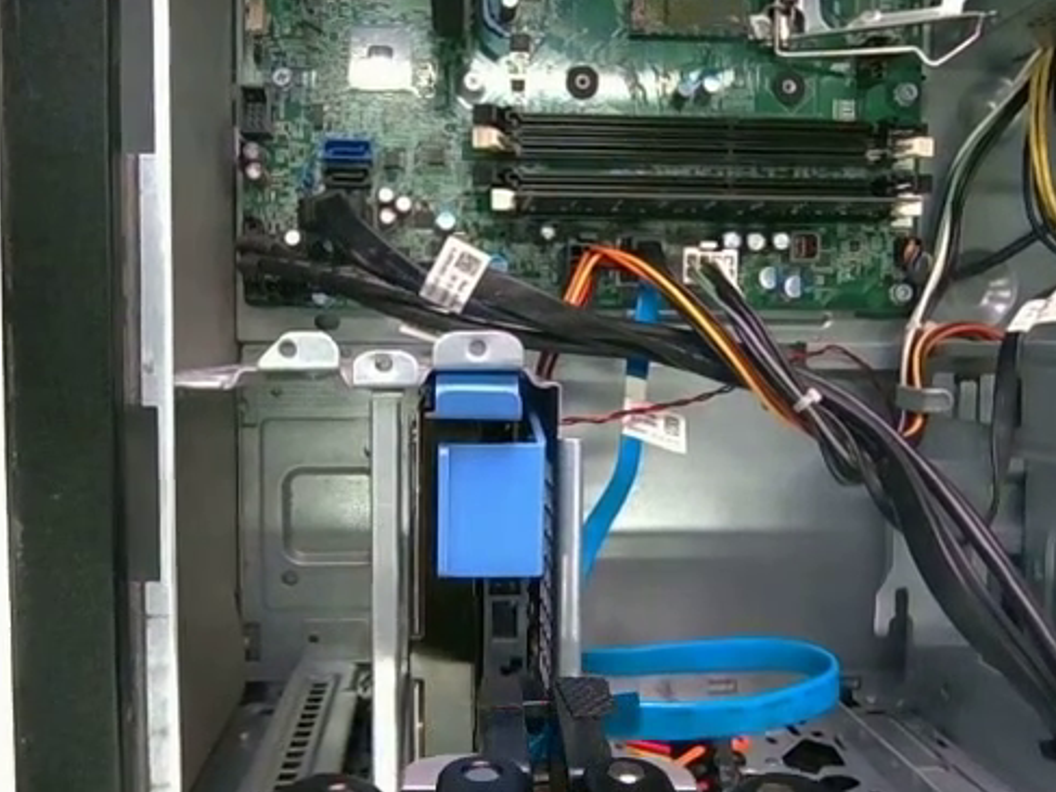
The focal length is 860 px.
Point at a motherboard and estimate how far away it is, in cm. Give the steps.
Position in the image: (514, 50)
Edges: (239, 85), (920, 85)
Apparent size = 920 - 239 = 681 px
Real size ~ 24.1 cm
Depth = focal length * real size / apparent size = 860 * 24.1 / 681 = 30.4 cm
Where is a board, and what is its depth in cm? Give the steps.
Position in the image: (345, 59)
Edges: (242, 76), (921, 86)
Apparent size = sqrt((921 - 242)**2 + (86 - 76)**2) = 679 px
Real size ~ 24.1 cm
Depth = focal length * real size / apparent size = 860 * 24.1 / 679 = 30.5 cm
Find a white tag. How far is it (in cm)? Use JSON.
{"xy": [460, 265], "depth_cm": 23.3}
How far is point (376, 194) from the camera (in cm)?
30.0
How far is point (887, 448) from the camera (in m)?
0.247
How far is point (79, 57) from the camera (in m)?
0.144
